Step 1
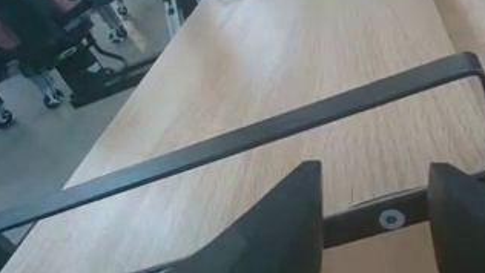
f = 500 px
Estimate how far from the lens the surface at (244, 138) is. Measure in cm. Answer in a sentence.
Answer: The photo places the surface at (244, 138) at a depth of 14.2 cm.
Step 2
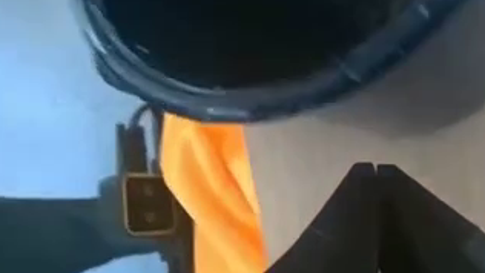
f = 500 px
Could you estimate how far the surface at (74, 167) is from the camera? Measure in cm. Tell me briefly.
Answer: The surface at (74, 167) sits 177.3 cm from the camera.
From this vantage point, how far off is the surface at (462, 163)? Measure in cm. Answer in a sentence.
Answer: Measured from the camera, the surface at (462, 163) is 14.0 cm away.
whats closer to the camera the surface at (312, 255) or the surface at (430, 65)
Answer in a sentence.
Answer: Between the surface at (312, 255) and the surface at (430, 65), the one closer to the camera is the surface at (312, 255).
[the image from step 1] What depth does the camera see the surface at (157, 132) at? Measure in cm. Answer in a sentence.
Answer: The distance between the lens and the surface at (157, 132) is 25.9 cm.
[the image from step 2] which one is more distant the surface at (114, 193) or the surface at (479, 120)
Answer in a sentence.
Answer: In terms of distance to the camera, between the surface at (114, 193) and the surface at (479, 120) the larger belongs to the surface at (114, 193).
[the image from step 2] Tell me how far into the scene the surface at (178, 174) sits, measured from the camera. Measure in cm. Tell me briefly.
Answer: The surface at (178, 174) sits 35.8 cm from the camera.
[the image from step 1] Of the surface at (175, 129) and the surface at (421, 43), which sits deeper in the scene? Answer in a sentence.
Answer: Of the surface at (175, 129) and the surface at (421, 43), the more distant from the viewpoint is the surface at (175, 129).
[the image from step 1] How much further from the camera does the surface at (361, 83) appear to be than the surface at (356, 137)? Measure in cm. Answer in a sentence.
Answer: Measured from the camera, the surface at (361, 83) sits behind the surface at (356, 137) by 3.0 cm.
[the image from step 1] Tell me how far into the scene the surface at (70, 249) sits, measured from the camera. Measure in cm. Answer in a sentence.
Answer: Relative to the camera, the surface at (70, 249) sits at a depth of 20.8 cm.
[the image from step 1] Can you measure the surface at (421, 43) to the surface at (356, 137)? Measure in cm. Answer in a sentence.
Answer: The vector from the surface at (421, 43) to the surface at (356, 137) has a length of 6.3 cm.
